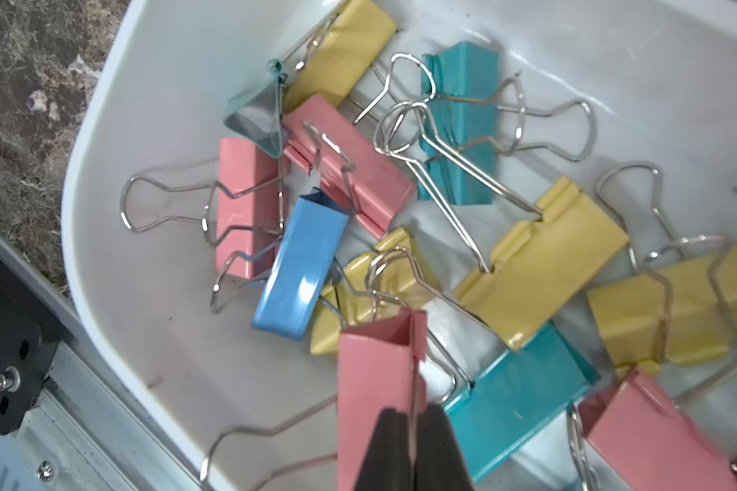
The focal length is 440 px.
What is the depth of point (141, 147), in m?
0.157
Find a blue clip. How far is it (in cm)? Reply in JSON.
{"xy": [318, 220], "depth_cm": 16.1}
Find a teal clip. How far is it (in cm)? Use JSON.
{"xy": [533, 382], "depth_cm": 14.4}
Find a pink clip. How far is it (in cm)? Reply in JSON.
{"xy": [358, 170], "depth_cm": 15.4}
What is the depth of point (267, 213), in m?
0.170
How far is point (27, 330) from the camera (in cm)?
23.9
